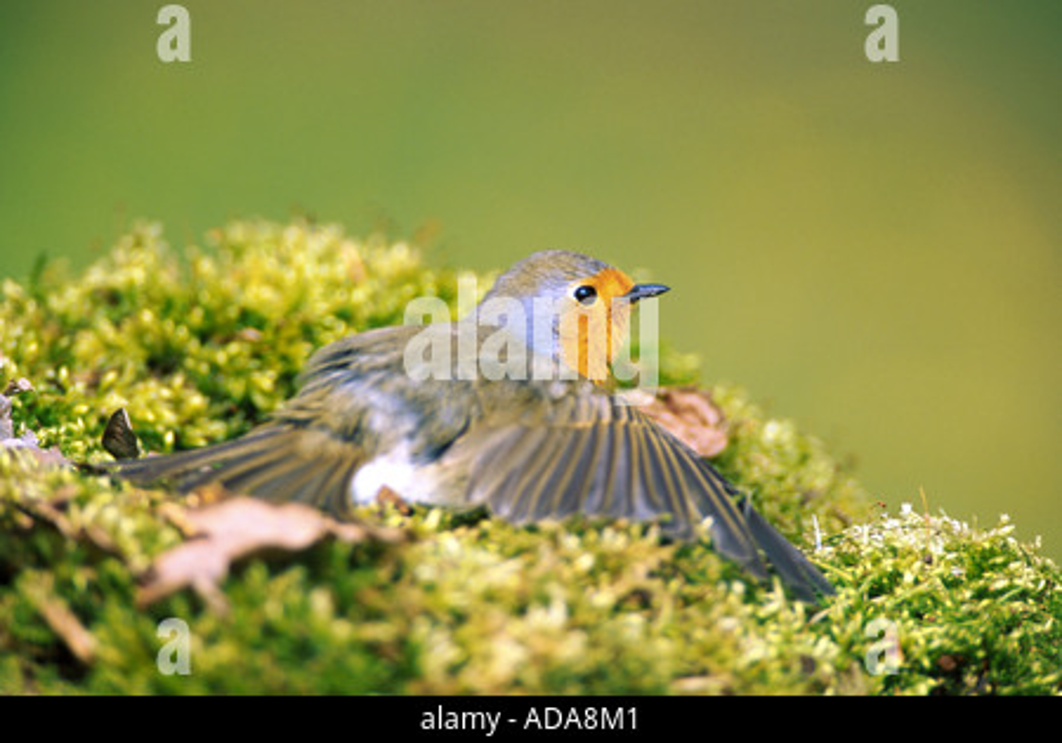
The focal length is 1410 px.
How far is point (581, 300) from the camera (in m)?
0.42
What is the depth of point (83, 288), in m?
0.47
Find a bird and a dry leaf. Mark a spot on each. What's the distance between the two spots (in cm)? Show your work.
Bird: pixel (492, 428), depth: about 32.5 cm
Dry leaf: pixel (241, 543), depth: about 26.1 cm
Difference in the image plane: about 4.8 cm
Depth difference = 32.5 - 26.1 = 6.4 cm
Straight-line distance = sqrt(difference in the image plane^2 + depth difference^2) = sqrt(4.8^2 + 6.4^2) = 8.0 cm
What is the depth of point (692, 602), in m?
0.29
